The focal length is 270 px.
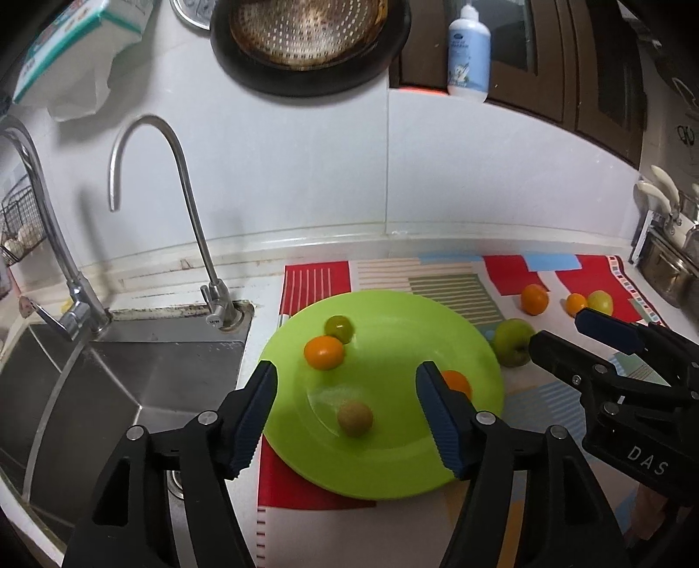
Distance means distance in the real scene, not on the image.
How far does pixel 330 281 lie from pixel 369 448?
217mm

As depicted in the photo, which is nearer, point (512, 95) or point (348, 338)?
point (348, 338)

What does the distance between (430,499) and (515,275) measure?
13.26 inches

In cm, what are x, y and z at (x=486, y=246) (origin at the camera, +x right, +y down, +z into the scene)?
(21.9, -7.9, 37.6)

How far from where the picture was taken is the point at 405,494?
0.139m

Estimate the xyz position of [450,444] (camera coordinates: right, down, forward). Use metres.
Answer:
(0.033, 0.048, 0.073)

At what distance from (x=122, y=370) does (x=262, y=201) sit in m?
0.308

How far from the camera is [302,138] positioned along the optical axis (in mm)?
282

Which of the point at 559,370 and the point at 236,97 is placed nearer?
the point at 559,370

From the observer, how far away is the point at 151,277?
1.187 feet

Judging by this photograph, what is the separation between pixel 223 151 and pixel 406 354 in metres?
0.323

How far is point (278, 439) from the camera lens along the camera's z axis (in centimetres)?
17.4

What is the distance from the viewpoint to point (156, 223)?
323 millimetres

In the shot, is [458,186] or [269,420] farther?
[458,186]

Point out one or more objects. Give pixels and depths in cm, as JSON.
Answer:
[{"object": "sink", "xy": [144, 372], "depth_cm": 26.4}, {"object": "green tomato", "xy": [339, 328], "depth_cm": 25.9}, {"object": "brownish round fruit", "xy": [355, 418], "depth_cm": 18.1}]

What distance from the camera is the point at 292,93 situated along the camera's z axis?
23.6cm

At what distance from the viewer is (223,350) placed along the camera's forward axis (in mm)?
296

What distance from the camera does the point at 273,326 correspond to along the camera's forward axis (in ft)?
0.982
